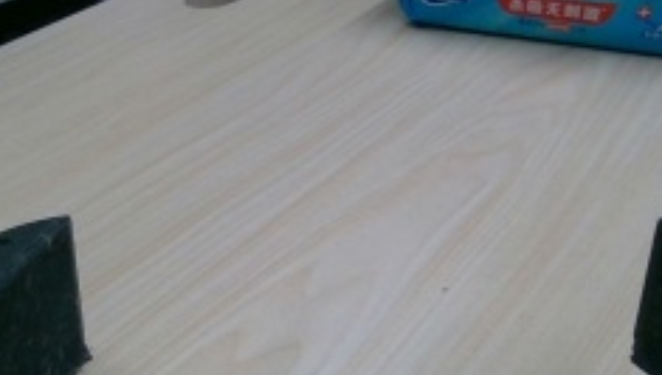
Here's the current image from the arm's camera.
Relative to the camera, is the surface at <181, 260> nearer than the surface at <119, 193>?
Yep

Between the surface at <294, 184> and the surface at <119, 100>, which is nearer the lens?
surface at <294, 184>

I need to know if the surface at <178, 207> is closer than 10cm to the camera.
Nope

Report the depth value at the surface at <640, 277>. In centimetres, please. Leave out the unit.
21.8

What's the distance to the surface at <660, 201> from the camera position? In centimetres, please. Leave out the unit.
24.6

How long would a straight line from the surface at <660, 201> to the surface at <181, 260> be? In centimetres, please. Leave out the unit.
19.3

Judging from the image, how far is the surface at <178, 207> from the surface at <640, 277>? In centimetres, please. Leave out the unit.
18.8

